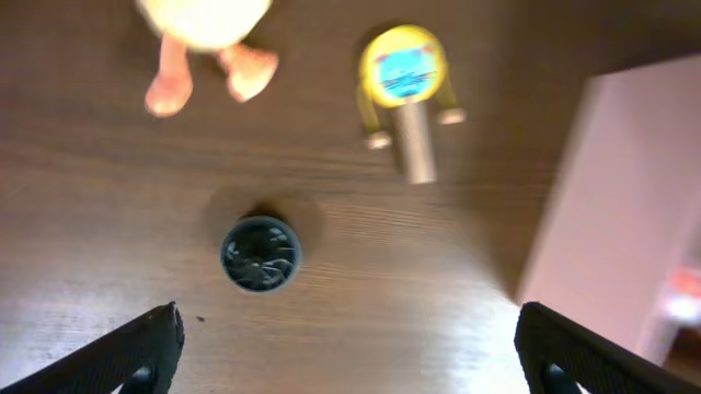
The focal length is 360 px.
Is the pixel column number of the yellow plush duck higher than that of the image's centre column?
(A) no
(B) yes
A

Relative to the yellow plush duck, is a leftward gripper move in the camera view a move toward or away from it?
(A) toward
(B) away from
A

